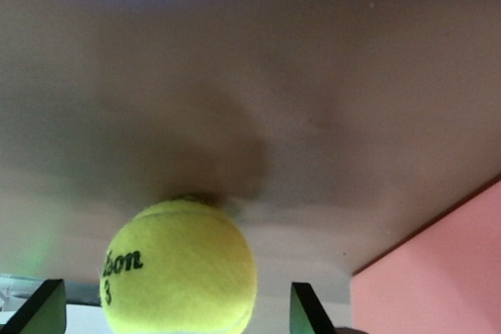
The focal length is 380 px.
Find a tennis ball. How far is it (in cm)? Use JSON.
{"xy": [180, 282], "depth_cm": 13.5}
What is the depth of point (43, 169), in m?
0.158
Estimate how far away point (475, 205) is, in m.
0.151
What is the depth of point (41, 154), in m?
0.149
